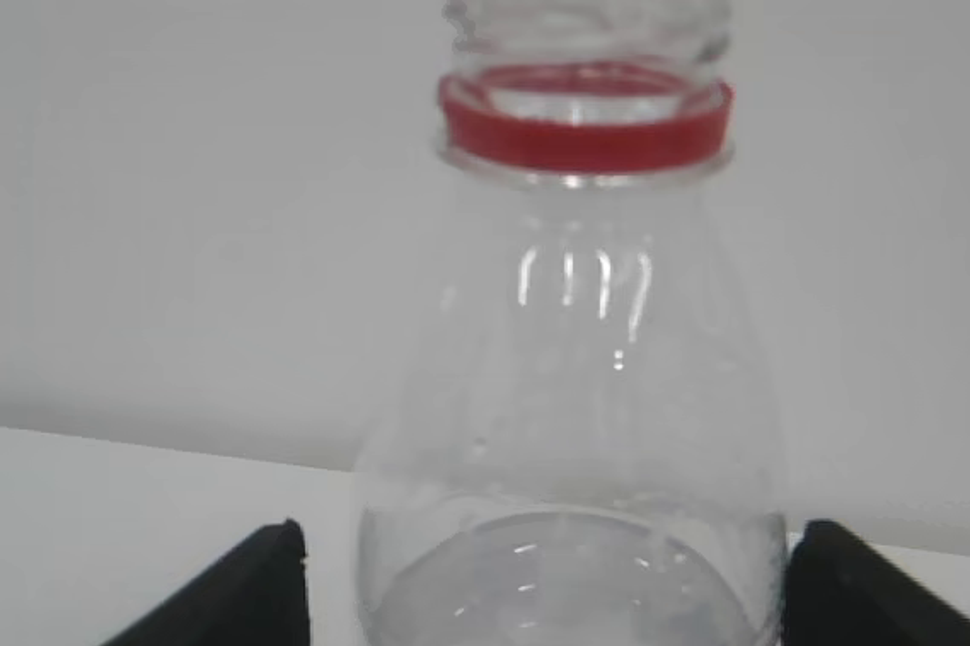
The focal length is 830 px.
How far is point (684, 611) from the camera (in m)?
0.318
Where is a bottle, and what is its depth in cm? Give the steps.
Pixel: (573, 392)
Opposite edges: (384, 409), (776, 409)
Span in pixels = 776 - 384 = 392 px
True span ~ 18.0 cm
Depth = focal length * true span / span in pixels = 830 * 18.0 / 392 = 38.1 cm
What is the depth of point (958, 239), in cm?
30.9
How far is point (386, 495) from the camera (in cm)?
38.0
